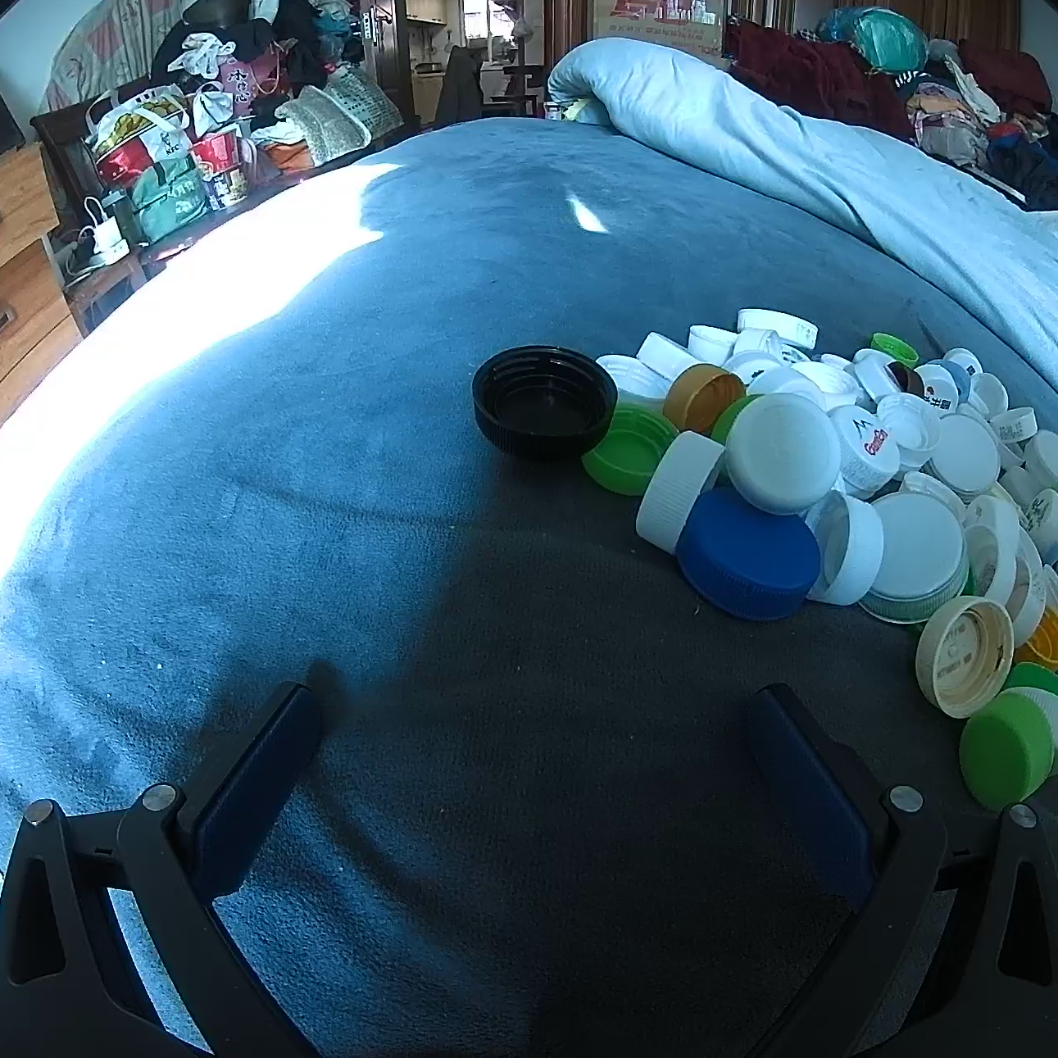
<question>Quick one: tapping the large black cap at (544, 401) to move it nearer the blue cap at (749, 554). left or right side, as seen in the image?</question>
<answer>Left.</answer>
<question>To blur out the part of the blue bed cover at (282, 484) for privacy, which half of the image can stay sharp, left or right?</question>
<answer>Right.</answer>
<question>If the arm must approach the blue cap at (749, 554) from the side without crossing over the large black cap at (544, 401) in the image, should it come from the right or left?</question>
<answer>Right.</answer>
